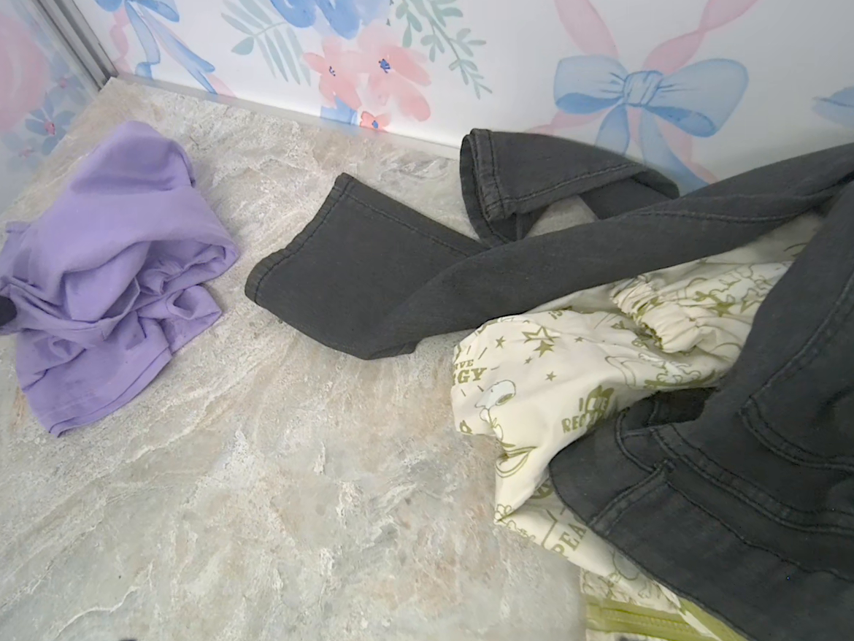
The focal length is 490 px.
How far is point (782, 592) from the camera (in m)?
0.23
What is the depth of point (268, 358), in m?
0.46
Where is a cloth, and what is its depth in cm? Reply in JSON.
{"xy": [104, 270], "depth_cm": 42.6}
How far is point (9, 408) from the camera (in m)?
0.49
